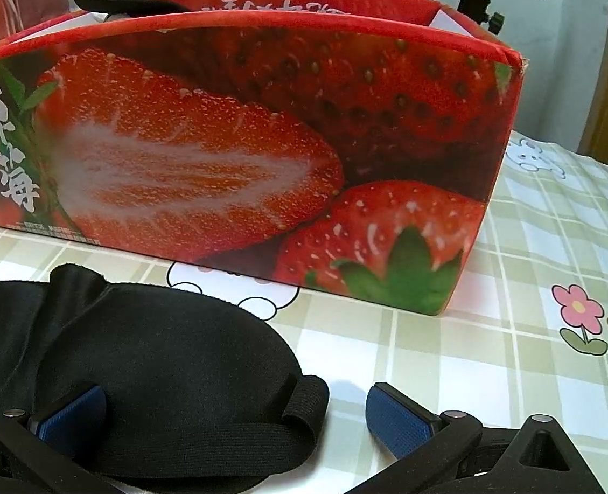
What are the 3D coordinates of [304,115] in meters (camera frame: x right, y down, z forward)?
(0.001, -0.048, 0.141)

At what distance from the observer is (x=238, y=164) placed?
0.16 metres

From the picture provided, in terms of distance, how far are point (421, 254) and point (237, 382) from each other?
93 millimetres

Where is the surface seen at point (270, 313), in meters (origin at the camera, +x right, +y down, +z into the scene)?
(-0.016, 0.031, 0.188)

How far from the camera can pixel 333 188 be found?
0.16 metres

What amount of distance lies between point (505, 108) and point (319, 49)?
0.07 m

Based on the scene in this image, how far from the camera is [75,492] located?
50mm

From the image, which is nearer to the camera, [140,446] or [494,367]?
[140,446]

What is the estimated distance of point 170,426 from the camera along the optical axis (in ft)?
0.39

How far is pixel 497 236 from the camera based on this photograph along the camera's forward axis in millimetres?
245

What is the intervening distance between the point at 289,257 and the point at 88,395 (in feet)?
0.36

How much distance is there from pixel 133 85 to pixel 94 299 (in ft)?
0.30

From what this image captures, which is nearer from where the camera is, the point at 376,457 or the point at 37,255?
the point at 376,457

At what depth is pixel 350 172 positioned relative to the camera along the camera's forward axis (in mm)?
152

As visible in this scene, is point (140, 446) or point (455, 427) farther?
point (140, 446)

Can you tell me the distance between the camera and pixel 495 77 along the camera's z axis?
11.4 centimetres

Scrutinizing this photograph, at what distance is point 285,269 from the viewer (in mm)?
194

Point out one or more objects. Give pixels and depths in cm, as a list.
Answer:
- box (232,146): 15.5 cm
